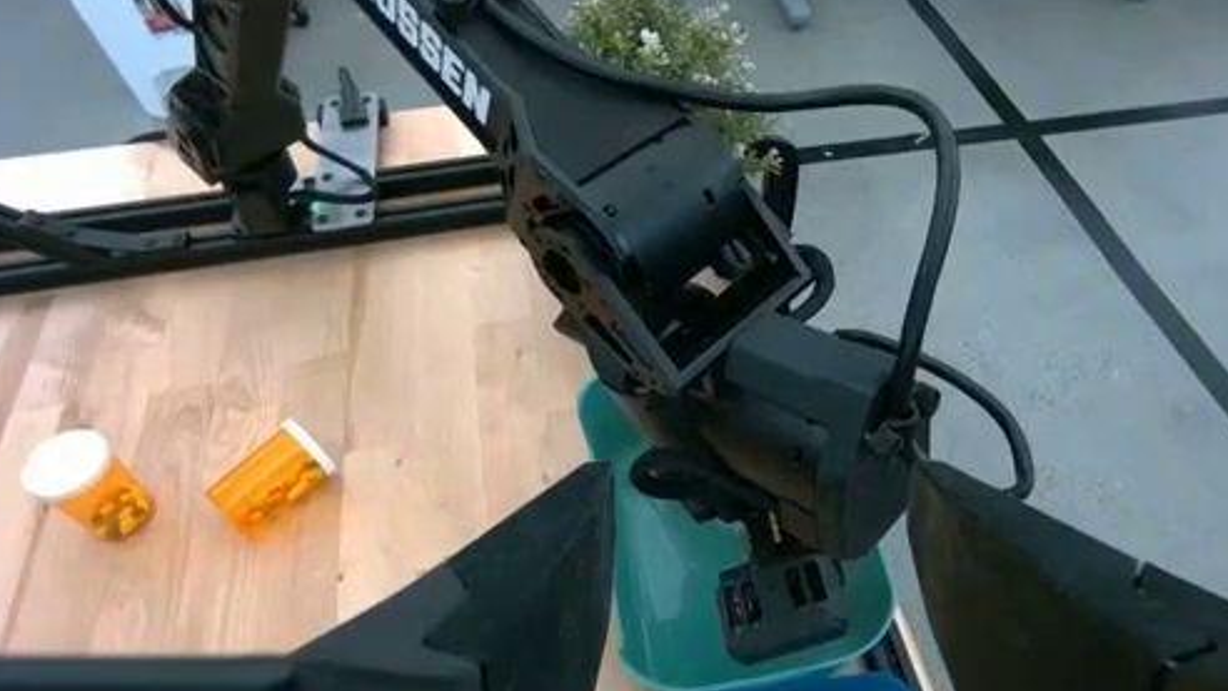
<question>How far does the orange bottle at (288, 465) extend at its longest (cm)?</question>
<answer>6.9 cm</answer>
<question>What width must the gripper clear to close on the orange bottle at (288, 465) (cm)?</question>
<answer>4.4 cm</answer>
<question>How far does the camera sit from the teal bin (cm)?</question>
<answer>50.3 cm</answer>
